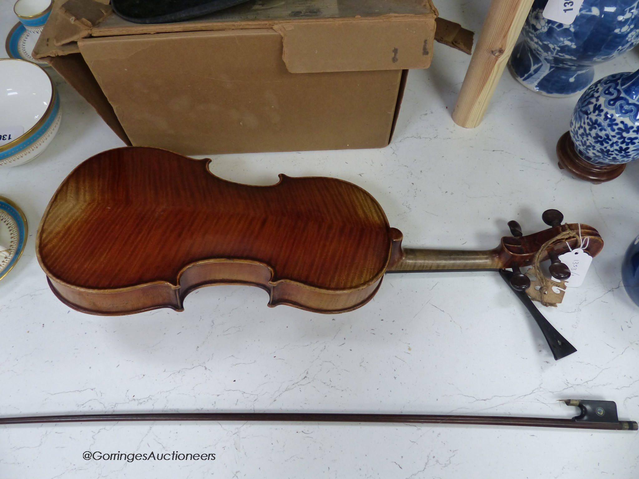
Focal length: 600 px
> Would you say the gilt rimmed saucer located at (21,45) lies more than 41 cm from where the camera is? True or false?
true
> How much distance separates the camera from the wooden vase stand located at (582,165)?
That's 69.0 cm.
> Camera-to-brown cardboard located at (237,95) range?
64.1 cm from the camera.
> The spot at (222,104) to the brown cardboard located at (237,95), how far?
About 2.1 cm.
> Length of the straight line joining the wooden vase stand located at (582,165) and the spot at (626,134)?
Estimated: 8.9 cm.
> Range to the auction tag on violin located at (576,266)?
60.7 cm.
> Please determine how far apart the spot at (41,191) and the auction tag on violin located at (576,266) are.
Straight line: 59.4 cm.
